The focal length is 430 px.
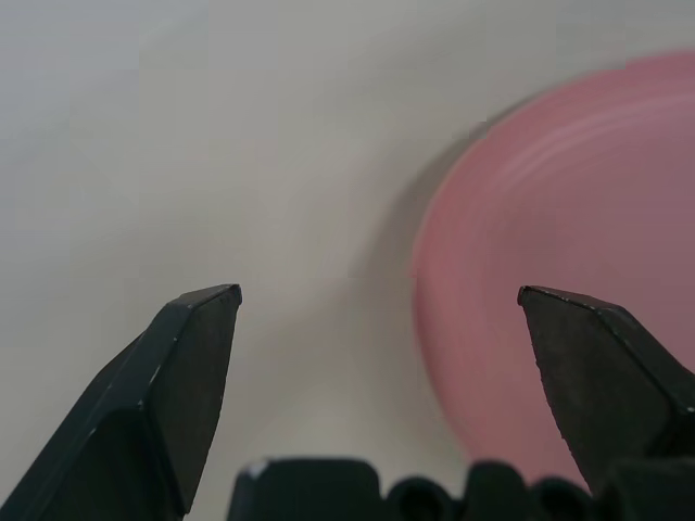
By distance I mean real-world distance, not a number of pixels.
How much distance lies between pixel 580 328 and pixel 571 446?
0.91 inches

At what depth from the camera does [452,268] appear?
0.17 meters

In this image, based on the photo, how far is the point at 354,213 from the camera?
0.20m

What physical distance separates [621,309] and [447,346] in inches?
3.55

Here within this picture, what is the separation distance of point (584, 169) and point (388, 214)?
8.3 cm

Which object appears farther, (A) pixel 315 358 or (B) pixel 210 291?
(A) pixel 315 358

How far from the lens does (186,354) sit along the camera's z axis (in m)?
0.07

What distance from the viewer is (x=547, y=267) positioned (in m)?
0.17

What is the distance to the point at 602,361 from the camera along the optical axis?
7.4 centimetres

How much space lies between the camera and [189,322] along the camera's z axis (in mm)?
73

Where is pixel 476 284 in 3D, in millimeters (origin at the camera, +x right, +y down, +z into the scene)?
(53, 9, 171)

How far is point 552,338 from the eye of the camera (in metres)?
0.09

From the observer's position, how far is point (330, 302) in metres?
0.19

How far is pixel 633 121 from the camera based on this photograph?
172 mm

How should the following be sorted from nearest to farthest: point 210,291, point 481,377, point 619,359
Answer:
point 619,359
point 210,291
point 481,377

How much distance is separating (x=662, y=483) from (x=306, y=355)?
0.472 feet

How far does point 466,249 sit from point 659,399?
0.12 m

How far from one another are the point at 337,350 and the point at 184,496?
11.3 cm

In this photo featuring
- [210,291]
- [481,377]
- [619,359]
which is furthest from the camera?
[481,377]

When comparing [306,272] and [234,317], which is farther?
[306,272]

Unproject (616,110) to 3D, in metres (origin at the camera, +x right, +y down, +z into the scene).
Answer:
(0.112, -0.063, 0.174)

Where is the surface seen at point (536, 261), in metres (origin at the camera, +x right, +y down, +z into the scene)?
(0.076, -0.001, 0.168)

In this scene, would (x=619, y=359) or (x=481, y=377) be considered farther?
(x=481, y=377)
